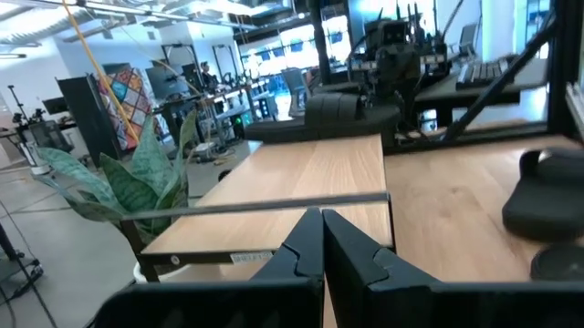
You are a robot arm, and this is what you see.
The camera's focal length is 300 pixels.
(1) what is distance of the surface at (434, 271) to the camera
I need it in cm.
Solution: 34.7cm.
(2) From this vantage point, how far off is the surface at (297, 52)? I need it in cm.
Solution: 415.4cm.
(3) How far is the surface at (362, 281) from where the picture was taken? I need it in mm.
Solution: 61mm.
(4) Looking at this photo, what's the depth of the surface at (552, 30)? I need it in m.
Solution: 0.573m.
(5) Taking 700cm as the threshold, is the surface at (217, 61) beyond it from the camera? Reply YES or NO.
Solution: NO.
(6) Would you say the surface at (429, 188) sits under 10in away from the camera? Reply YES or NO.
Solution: NO.
